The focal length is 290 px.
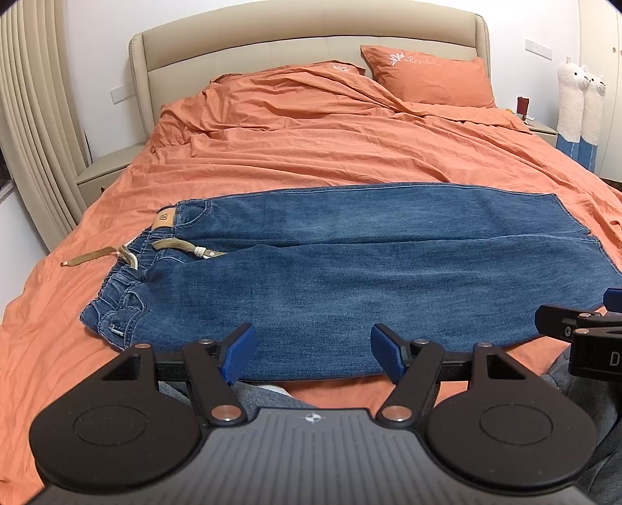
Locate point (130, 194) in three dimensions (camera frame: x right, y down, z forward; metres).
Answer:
(-0.470, -0.171, 0.637)

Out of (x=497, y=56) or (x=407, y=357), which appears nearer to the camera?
(x=407, y=357)

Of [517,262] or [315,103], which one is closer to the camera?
[517,262]

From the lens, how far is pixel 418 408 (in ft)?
0.201

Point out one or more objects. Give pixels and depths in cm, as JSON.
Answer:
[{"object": "pillow", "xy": [428, 76], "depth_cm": 106.9}, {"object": "orange duvet", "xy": [331, 136], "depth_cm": 83.4}, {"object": "tan drawstring", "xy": [117, 253], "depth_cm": 46.7}]

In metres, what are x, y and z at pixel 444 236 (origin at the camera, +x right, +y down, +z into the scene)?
(0.224, -0.040, 0.454)

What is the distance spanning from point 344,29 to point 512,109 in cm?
123.4

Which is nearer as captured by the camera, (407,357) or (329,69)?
(407,357)

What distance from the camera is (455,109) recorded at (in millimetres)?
1030

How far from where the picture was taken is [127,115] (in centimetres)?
127.4

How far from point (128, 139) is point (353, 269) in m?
1.664

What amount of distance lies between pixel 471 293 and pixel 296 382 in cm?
26.0

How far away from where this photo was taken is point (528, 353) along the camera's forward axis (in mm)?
295

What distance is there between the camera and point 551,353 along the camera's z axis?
29.6cm

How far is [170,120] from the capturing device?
100.6 cm

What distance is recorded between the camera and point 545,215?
480mm

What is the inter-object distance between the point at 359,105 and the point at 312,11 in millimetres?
639

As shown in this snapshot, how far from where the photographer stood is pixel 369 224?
1.622 feet
